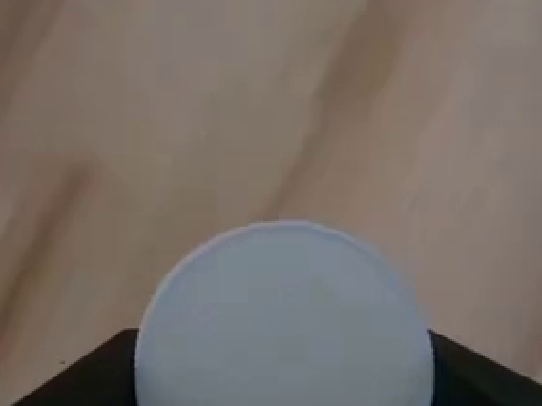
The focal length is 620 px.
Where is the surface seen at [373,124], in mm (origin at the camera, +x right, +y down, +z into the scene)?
(42, -32, 266)

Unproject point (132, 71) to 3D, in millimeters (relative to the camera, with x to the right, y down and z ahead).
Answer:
(-57, -54, 254)

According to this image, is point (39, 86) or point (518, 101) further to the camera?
point (518, 101)

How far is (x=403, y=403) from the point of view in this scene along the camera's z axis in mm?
87

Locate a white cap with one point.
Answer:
(285,370)

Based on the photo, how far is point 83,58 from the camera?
252 mm

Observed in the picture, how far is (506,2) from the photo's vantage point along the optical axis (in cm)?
27.7

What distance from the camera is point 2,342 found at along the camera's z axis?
0.792 feet

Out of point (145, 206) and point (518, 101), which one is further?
point (518, 101)

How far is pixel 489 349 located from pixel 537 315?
0.026m

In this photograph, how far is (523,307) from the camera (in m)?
0.272

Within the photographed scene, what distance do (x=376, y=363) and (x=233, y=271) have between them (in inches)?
0.94

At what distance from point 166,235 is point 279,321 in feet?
0.566

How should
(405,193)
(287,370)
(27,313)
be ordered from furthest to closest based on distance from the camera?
(405,193)
(27,313)
(287,370)

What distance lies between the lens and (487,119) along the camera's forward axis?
0.896ft

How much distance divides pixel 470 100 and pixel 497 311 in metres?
0.091

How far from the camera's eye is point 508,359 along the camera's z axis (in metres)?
0.270

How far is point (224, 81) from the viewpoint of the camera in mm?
259
